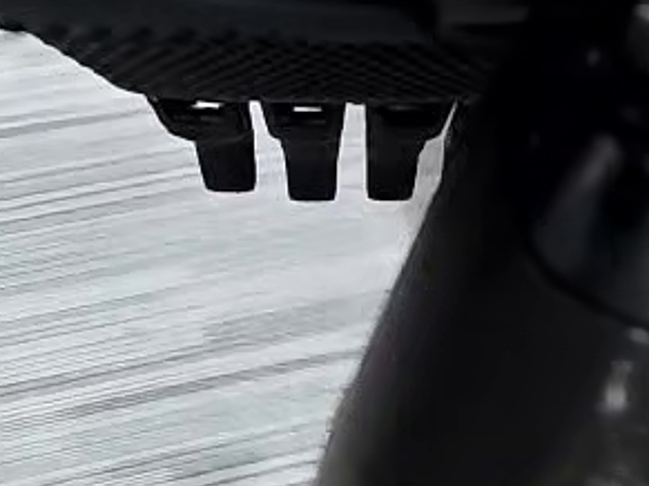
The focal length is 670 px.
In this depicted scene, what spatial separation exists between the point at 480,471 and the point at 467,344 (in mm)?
12

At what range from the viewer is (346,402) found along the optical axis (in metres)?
0.081

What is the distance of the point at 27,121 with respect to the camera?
2.553ft

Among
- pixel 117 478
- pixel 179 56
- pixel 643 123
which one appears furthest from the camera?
pixel 117 478

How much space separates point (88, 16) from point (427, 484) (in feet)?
0.179

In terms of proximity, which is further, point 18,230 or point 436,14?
point 18,230

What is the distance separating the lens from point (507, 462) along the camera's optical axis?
5.9 centimetres

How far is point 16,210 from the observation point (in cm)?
72.7

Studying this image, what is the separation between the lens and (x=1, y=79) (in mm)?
805

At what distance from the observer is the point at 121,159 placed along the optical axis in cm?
75.3

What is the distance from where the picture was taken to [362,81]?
0.082m

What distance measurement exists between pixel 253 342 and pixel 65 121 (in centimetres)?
33.9

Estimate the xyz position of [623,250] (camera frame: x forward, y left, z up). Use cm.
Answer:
(5.0, -2.3, -0.1)

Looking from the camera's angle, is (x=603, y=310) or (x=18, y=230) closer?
(x=603, y=310)

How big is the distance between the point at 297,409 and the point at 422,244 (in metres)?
0.582

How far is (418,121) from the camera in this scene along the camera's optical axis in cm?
12.0

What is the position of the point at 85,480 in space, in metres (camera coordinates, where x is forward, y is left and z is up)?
(0.604, 0.212, -0.214)

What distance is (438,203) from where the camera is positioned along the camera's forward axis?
0.218 feet

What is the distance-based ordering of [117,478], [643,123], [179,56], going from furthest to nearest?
[117,478] > [179,56] > [643,123]

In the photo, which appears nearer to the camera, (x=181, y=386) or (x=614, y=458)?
(x=614, y=458)

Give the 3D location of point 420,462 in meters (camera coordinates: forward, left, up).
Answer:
(0.065, -0.010, -0.022)

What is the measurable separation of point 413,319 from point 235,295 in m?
0.621

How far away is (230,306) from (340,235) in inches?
5.28
